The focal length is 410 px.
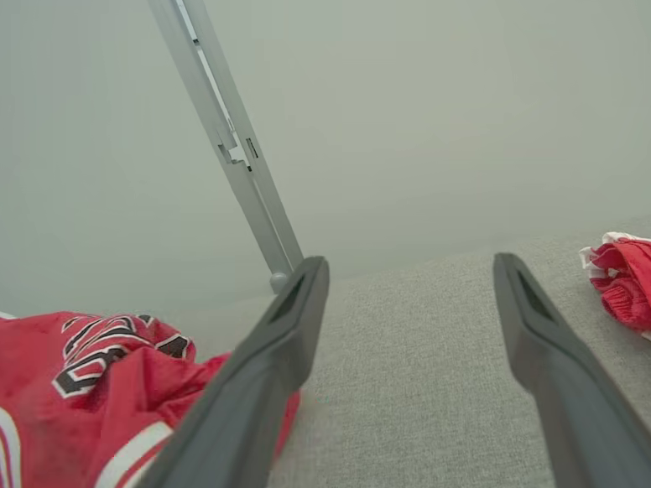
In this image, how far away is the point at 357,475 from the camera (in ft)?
0.80

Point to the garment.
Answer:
(51, 386)

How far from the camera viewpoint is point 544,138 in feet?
2.19

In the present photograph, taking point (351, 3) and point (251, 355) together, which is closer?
point (251, 355)

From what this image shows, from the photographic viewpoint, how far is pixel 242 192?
796 mm

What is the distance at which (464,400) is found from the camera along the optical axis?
0.26 meters

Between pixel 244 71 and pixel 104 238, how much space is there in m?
0.43

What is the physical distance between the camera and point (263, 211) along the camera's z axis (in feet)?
2.65

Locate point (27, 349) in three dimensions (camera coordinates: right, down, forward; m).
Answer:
(-0.211, 0.075, 0.329)

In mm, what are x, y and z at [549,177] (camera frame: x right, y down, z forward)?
(406, -121, 696)

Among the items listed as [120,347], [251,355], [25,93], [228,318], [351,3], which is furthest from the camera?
[25,93]

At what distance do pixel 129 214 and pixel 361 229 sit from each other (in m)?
0.44

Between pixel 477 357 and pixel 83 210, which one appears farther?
pixel 83 210

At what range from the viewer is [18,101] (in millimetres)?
772

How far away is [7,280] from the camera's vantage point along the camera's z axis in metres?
0.94

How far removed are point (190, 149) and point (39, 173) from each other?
0.29m

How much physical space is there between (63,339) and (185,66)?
0.53 m

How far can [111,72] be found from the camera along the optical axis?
73.2 cm
